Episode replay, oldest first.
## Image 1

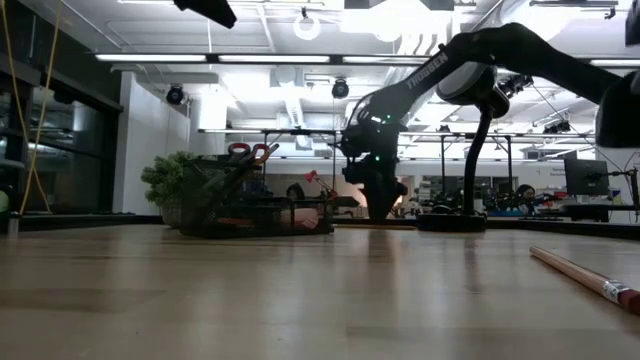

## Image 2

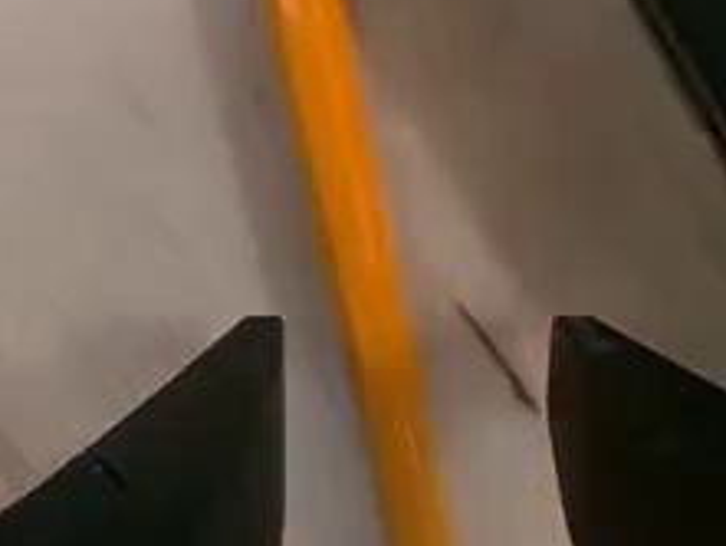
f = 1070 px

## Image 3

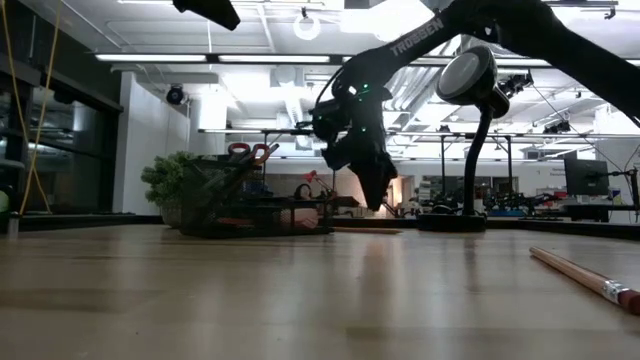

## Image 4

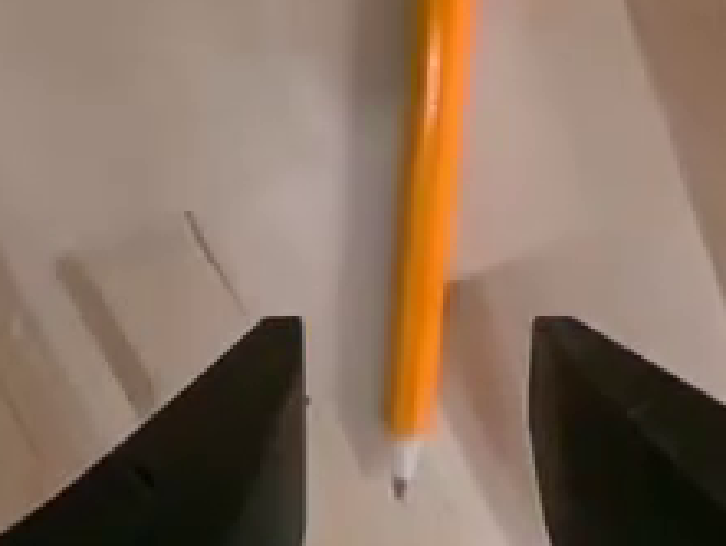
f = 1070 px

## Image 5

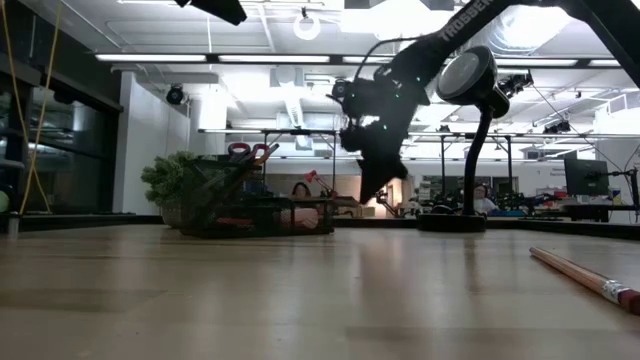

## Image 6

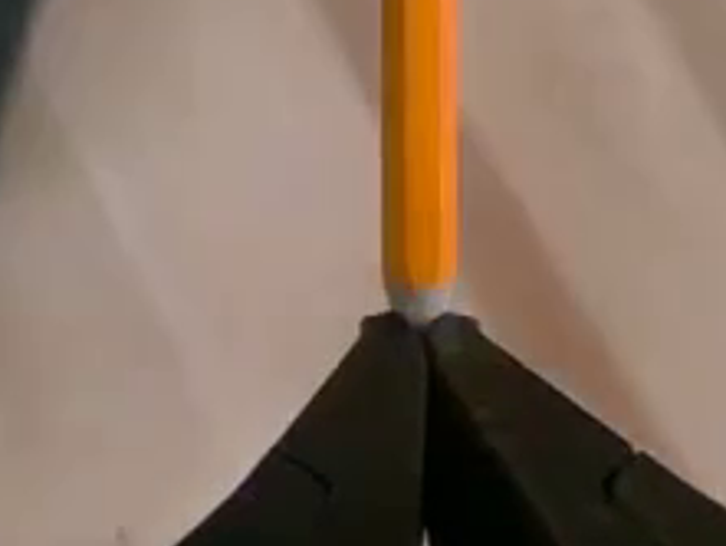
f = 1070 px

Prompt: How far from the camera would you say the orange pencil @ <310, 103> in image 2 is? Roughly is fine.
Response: Roughly 4 inches.

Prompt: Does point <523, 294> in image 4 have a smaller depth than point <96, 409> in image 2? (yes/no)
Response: No.

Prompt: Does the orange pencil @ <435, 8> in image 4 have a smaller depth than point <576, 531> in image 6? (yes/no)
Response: No.

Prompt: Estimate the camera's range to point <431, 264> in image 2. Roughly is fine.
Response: Roughly 4 inches.

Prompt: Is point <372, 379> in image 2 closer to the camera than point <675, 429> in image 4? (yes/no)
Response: No.

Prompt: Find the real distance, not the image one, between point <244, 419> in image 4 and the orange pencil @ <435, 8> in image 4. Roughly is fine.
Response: Roughly 3 inches.

